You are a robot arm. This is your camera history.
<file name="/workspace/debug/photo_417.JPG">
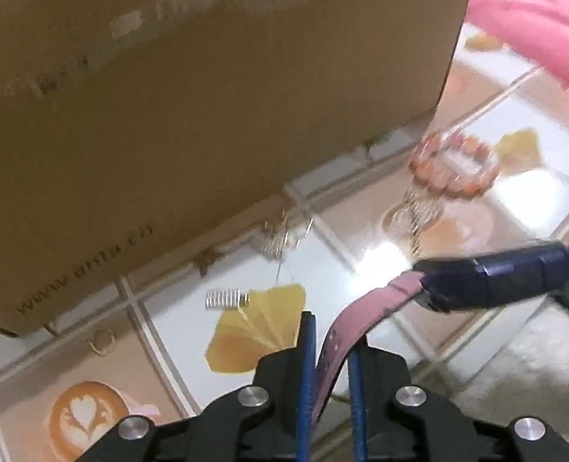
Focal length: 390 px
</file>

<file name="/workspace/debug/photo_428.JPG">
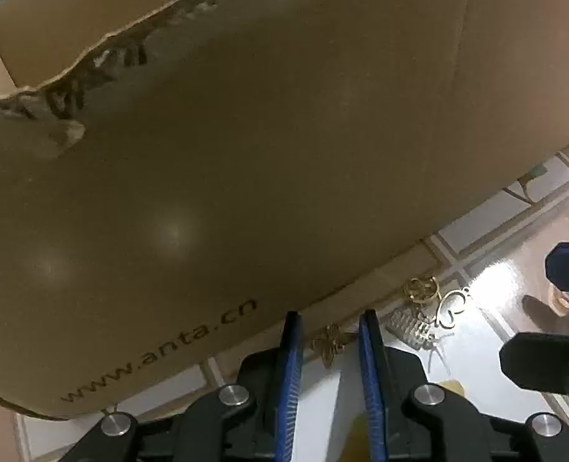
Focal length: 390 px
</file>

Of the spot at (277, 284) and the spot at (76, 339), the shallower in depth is the spot at (76, 339).
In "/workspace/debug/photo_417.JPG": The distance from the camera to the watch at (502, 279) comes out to 9.7 cm.
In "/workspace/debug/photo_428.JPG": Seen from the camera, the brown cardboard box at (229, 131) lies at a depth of 6.7 cm.
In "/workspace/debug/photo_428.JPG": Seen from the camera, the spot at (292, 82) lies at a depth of 6.5 cm.
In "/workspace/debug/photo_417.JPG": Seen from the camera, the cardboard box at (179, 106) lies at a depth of 13.0 cm.
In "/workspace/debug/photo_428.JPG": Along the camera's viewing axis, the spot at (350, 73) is 6.9 cm out.
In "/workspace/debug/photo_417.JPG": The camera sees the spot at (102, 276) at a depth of 16.5 cm.
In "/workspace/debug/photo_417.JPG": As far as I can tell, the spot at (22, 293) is 13.7 cm from the camera.
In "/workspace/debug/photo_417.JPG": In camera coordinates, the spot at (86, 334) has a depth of 15.8 cm.
